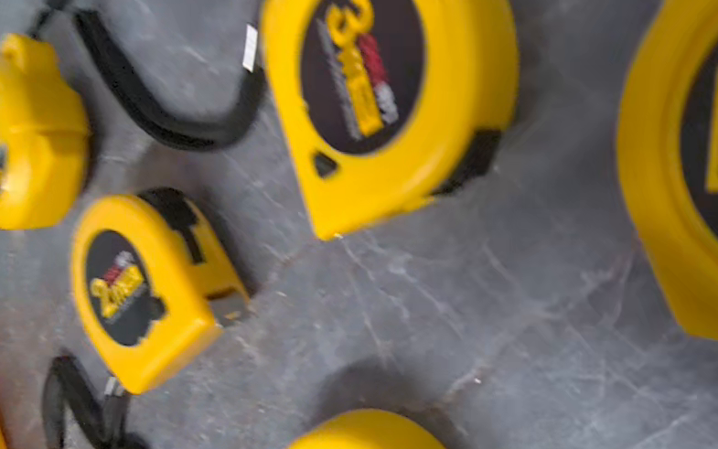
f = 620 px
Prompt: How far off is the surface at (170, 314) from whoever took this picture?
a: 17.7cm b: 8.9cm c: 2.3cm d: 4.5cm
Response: a

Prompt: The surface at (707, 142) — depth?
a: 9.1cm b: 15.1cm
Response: a

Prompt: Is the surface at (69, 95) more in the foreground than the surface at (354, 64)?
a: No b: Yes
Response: a

